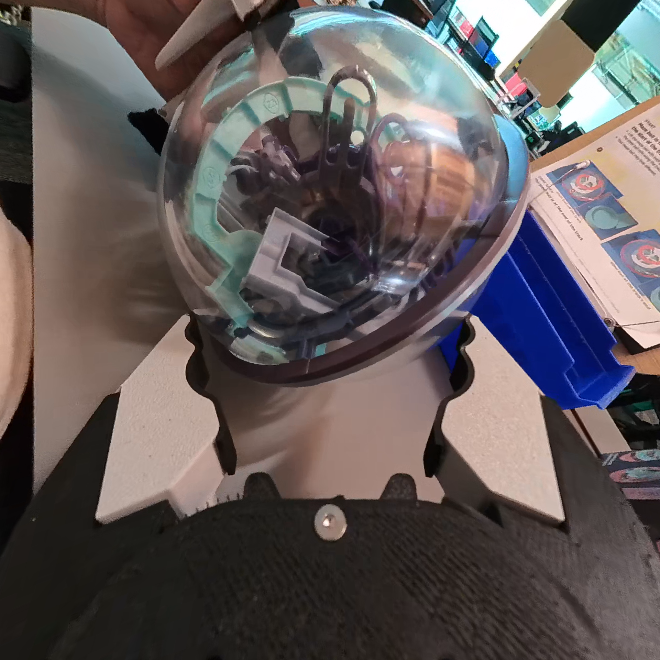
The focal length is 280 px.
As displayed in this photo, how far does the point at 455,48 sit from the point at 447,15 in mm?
444

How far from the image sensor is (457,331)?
0.934 feet

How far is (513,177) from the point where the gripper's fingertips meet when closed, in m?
0.09

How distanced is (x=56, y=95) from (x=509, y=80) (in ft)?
15.53

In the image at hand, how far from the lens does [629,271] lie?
354 millimetres

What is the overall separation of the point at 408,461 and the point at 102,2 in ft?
1.13

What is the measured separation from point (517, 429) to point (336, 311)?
2.30 inches

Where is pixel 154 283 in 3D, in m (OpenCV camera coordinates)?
(-0.105, -0.028, 0.165)

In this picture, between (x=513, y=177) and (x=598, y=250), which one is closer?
(x=513, y=177)

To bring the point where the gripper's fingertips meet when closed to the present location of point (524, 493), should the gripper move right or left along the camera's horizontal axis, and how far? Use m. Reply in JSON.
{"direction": "right", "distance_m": 0.041}

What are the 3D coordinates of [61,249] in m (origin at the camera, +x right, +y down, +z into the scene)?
(-0.142, -0.042, 0.146)

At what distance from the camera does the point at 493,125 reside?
0.09 metres

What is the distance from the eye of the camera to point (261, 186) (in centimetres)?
9.4

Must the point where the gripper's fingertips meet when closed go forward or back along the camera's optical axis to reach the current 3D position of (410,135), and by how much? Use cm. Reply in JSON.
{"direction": "back", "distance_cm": 6.6}

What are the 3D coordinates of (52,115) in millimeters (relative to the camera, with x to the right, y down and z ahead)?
(-176, -135, 175)

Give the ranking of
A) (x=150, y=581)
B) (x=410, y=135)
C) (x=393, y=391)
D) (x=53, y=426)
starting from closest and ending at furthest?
(x=150, y=581), (x=410, y=135), (x=53, y=426), (x=393, y=391)

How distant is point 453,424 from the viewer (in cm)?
7.2

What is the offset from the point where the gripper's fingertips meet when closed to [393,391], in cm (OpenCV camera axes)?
(5.4, 6.7, 8.5)

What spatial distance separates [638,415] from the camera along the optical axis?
193.8 centimetres

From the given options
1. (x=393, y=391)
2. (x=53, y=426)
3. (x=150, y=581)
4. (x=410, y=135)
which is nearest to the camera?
(x=150, y=581)

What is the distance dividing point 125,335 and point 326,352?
0.12 m

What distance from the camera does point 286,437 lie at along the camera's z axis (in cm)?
16.9

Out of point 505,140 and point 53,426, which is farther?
point 53,426

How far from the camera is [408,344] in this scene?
3.75 inches

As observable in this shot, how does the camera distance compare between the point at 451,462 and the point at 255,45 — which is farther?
the point at 255,45

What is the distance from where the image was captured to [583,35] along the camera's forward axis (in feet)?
4.30

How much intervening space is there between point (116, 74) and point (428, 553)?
347mm
